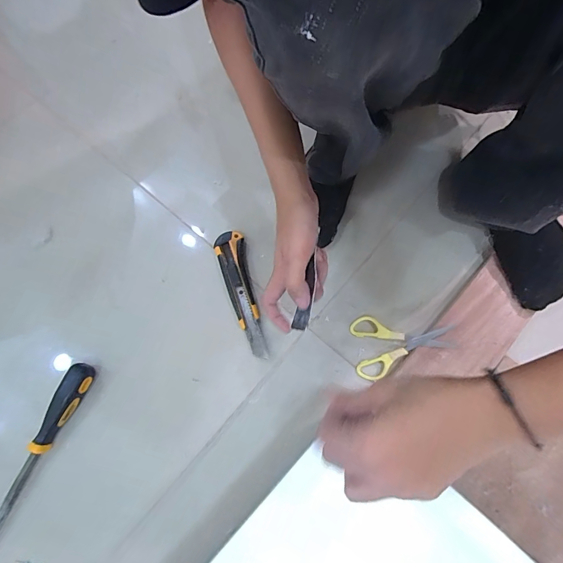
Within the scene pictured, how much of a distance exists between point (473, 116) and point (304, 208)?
42.4cm

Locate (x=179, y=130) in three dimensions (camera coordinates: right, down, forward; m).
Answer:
(-0.170, -0.253, 0.592)

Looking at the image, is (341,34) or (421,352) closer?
(341,34)

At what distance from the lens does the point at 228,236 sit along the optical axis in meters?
0.491

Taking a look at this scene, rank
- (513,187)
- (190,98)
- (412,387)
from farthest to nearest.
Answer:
(190,98), (513,187), (412,387)

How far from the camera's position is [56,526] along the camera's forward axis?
0.398 meters

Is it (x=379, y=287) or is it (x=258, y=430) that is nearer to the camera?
(x=258, y=430)

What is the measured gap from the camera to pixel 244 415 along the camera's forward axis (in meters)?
0.434

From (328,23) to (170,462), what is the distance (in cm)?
44.9

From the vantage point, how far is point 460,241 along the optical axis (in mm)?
498

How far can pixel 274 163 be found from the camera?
33.7cm

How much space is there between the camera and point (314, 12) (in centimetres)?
15.2

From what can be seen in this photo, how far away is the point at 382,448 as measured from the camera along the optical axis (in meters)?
0.232

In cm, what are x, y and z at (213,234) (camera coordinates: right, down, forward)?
(-9.7, -6.7, 50.5)

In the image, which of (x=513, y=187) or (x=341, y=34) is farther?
(x=513, y=187)

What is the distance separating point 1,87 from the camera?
102.6 cm

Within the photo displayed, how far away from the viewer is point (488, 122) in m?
0.558

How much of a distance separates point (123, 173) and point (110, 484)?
431 millimetres

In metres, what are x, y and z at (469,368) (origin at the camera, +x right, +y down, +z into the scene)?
(0.226, 0.104, 0.423)

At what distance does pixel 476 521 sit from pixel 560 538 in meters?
0.184

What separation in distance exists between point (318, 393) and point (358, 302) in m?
0.130

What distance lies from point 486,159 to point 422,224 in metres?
0.130

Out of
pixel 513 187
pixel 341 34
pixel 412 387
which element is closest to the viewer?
pixel 341 34
